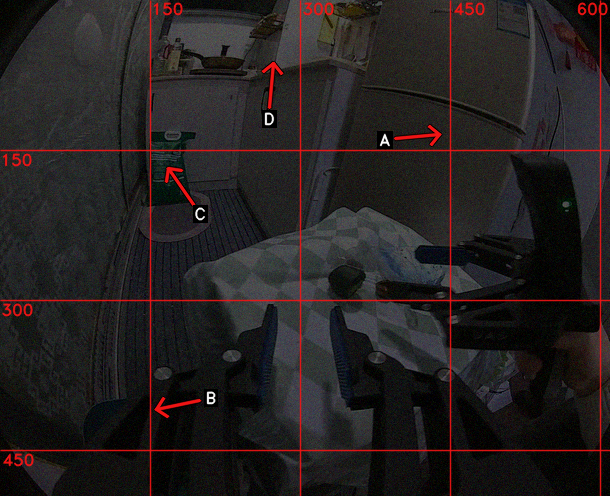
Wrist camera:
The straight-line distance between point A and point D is 126.0 cm.
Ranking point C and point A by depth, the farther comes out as point C.
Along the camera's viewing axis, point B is 4.7 cm out.
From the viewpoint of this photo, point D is 106.1 cm away.
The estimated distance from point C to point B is 133.7 cm.
